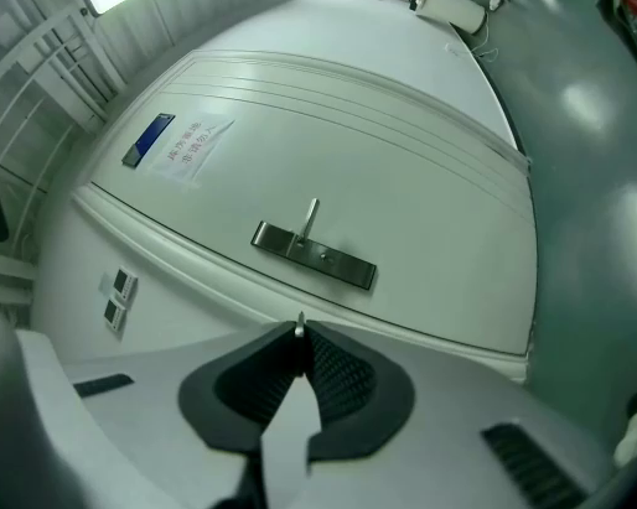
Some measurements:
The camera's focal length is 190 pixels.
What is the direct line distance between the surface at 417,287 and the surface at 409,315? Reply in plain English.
About 0.077 metres.

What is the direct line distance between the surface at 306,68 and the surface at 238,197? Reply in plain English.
About 0.717 metres.

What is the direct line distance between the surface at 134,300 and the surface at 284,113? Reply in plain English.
About 0.802 metres.

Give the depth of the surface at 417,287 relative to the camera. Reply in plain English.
The camera is 0.497 metres from the surface at 417,287.

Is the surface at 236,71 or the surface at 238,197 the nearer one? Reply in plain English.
The surface at 238,197 is closer.

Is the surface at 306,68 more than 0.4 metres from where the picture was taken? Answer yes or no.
yes

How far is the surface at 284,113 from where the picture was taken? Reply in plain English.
The depth is 0.555 metres.

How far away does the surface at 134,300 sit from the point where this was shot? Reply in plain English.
Roughly 0.411 metres.

